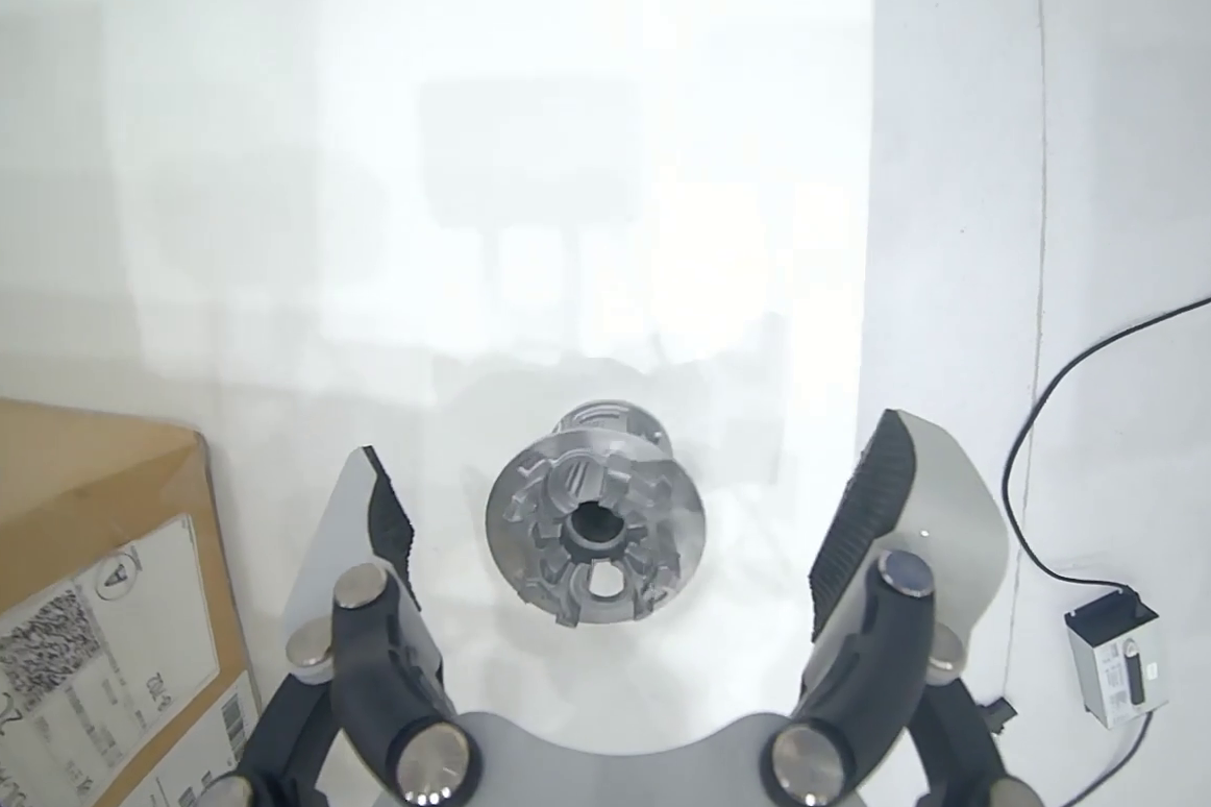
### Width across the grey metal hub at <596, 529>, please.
About 5.3cm, judging by the image.

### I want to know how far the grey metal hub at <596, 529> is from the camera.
I'd estimate 12.5cm.

